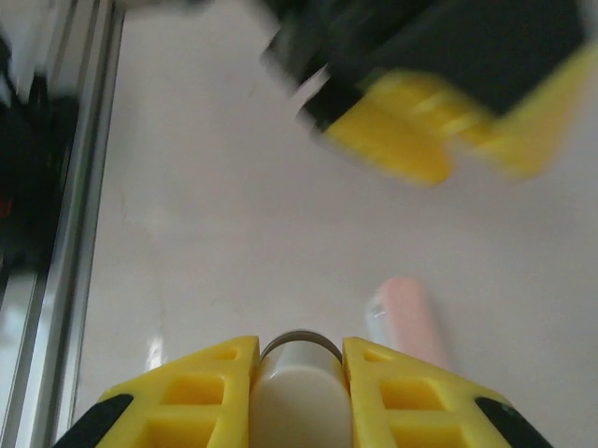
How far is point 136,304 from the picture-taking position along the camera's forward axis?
25.4 centimetres

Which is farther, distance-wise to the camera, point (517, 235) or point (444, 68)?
point (517, 235)

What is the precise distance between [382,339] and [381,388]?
173mm

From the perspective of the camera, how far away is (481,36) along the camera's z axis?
89 mm

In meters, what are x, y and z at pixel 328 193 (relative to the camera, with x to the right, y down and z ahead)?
(0.025, -0.024, 0.291)

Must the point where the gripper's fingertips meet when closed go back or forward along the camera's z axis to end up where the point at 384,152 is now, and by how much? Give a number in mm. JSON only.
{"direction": "forward", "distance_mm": 82}

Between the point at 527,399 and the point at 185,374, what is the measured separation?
0.710ft

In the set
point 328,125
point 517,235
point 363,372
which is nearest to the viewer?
point 363,372

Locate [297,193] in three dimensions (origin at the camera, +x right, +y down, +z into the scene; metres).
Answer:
(0.000, -0.024, 0.293)

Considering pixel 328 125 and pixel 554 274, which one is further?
pixel 554 274

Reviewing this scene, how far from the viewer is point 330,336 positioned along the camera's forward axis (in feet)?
0.765

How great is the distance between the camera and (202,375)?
0.071 m

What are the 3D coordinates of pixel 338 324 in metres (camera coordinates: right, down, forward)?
(0.027, 0.065, 0.237)

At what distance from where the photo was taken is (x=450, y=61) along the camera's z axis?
0.291 feet

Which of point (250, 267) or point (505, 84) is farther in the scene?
point (250, 267)

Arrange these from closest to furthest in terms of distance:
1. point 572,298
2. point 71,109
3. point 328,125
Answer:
point 328,125 → point 572,298 → point 71,109

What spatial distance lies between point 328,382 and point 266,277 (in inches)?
7.48

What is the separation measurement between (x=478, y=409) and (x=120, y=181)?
1.048 ft

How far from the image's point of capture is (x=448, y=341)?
0.744ft

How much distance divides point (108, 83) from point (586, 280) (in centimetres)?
46.1

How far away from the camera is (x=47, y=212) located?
292mm

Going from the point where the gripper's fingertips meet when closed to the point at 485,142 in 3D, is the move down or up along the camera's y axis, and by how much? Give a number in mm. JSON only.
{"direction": "up", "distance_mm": 56}

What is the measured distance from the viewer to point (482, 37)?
89 mm

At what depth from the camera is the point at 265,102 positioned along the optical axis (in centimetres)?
35.2

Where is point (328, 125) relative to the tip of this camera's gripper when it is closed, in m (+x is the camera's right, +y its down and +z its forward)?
(0.013, -0.080, 0.077)

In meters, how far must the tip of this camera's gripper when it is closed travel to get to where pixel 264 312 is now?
0.154

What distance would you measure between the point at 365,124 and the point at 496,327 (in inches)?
6.13
